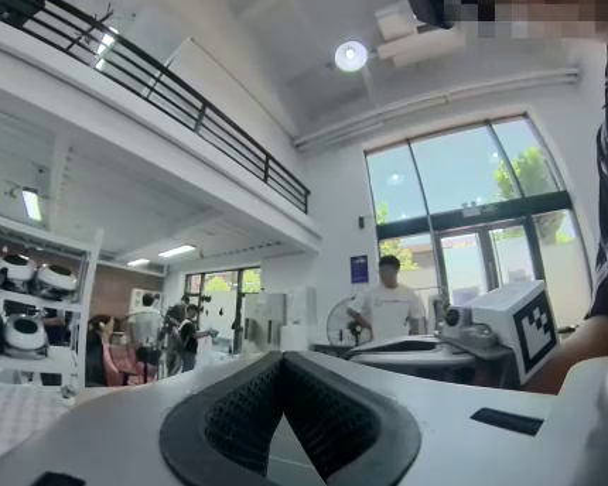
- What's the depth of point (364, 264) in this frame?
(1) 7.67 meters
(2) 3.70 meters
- 2
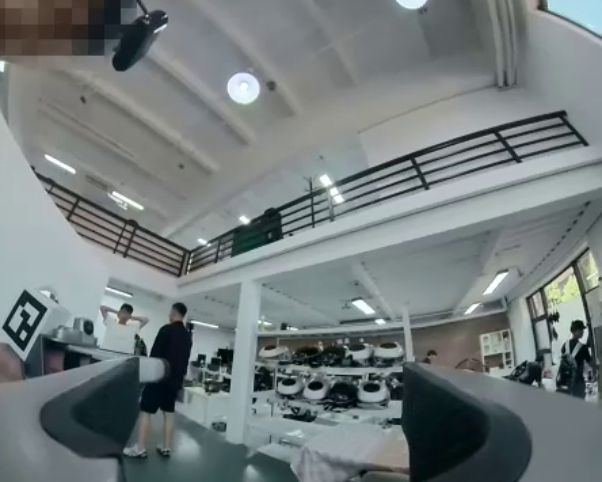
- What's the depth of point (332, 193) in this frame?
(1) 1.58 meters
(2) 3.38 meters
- 2
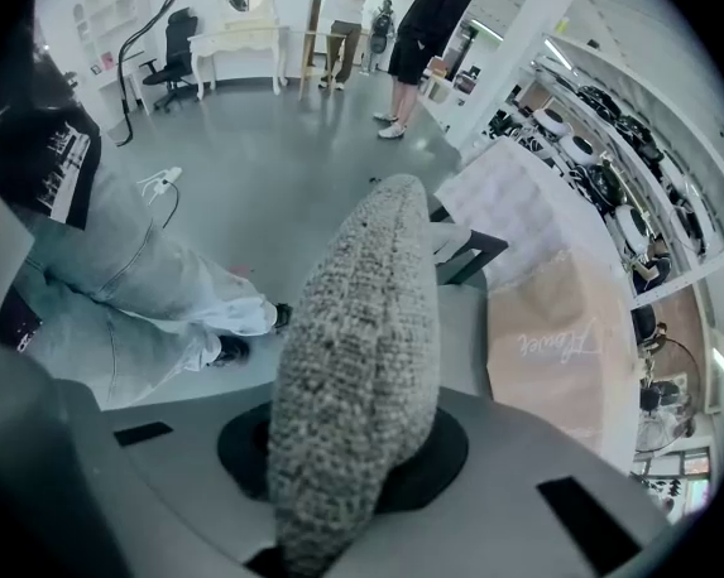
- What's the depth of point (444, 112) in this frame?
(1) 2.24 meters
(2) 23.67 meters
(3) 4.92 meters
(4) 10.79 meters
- 1
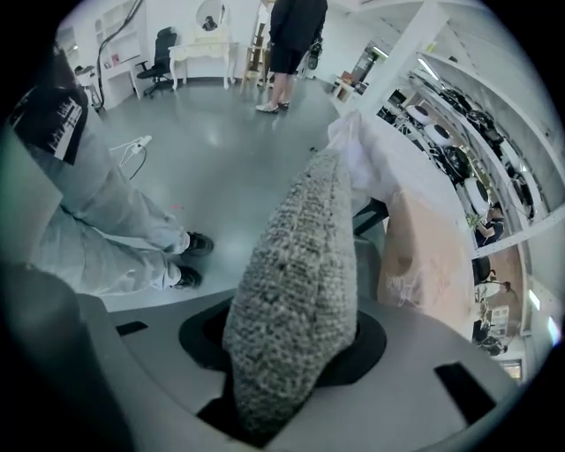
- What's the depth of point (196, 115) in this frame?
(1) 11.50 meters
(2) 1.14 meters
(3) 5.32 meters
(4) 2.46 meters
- 2
